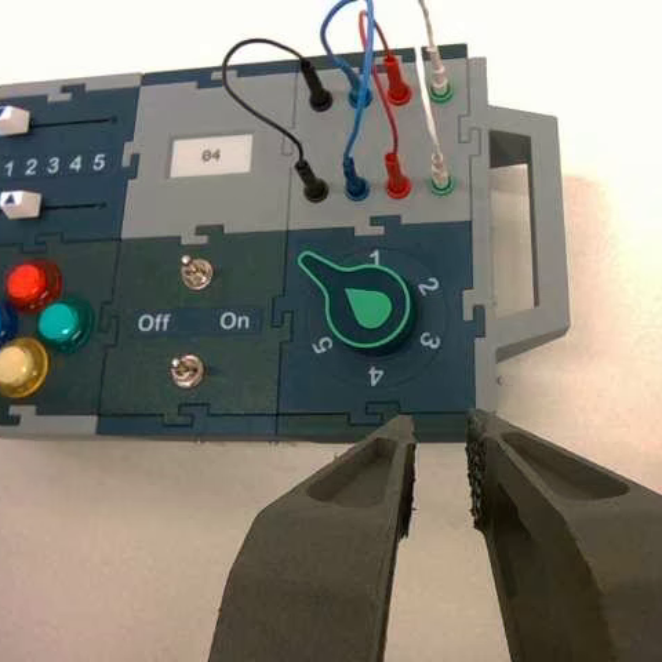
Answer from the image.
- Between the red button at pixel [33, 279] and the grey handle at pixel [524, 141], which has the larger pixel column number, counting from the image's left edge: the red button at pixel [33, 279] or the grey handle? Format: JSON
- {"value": "the grey handle"}
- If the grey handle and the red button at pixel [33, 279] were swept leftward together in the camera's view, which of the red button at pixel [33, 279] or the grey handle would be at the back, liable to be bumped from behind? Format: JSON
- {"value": "the grey handle"}
